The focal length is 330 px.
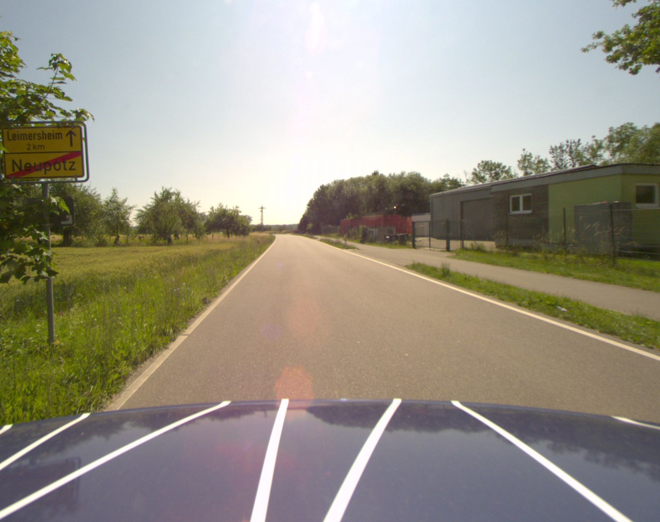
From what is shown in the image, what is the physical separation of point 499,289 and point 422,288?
1.73 metres

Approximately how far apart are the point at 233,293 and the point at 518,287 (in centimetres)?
753

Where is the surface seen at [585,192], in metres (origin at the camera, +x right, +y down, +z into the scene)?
(11.80, -3.31, 17.30)

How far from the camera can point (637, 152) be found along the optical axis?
42.8 meters

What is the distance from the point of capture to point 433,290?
356 inches

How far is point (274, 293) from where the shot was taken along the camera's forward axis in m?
8.86

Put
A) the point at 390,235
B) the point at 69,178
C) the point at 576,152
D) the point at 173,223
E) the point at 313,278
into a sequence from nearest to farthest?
the point at 69,178 → the point at 313,278 → the point at 390,235 → the point at 173,223 → the point at 576,152

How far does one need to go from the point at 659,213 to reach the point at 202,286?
19876 mm

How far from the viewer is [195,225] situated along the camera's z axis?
41.2 meters

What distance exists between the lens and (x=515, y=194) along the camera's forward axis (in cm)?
2076

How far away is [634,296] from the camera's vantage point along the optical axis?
8.32 m

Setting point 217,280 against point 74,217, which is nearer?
point 217,280

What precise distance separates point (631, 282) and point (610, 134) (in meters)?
62.7

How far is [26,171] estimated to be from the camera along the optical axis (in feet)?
10.4

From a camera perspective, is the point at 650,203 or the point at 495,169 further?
the point at 495,169

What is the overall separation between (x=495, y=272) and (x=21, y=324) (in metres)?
13.0

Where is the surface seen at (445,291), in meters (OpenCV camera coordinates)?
(2.80, 0.74, 8.93)

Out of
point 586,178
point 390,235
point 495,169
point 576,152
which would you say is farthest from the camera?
point 495,169

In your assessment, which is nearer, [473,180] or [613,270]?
[613,270]

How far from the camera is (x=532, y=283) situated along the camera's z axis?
9996 mm

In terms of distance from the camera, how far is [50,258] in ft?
48.1

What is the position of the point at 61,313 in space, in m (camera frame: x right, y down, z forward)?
(-5.50, 1.08, 6.17)

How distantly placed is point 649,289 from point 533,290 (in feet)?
7.80
